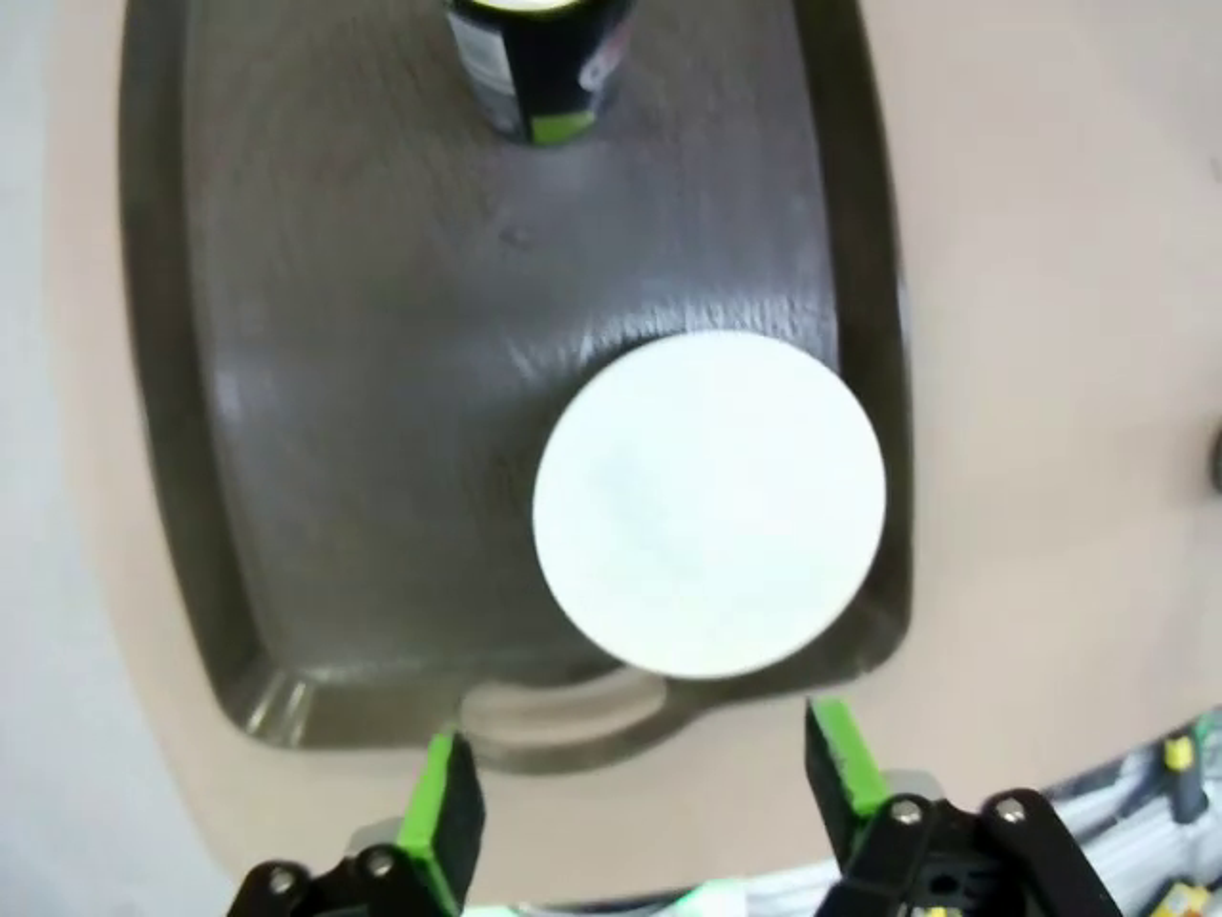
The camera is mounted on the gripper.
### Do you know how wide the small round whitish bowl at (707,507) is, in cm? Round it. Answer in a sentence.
A gripper closing on the small round whitish bowl at (707,507) needs an opening of about 11 cm.

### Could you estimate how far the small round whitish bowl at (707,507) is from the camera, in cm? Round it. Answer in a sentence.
The distance from the camera to the small round whitish bowl at (707,507) is 21 cm.

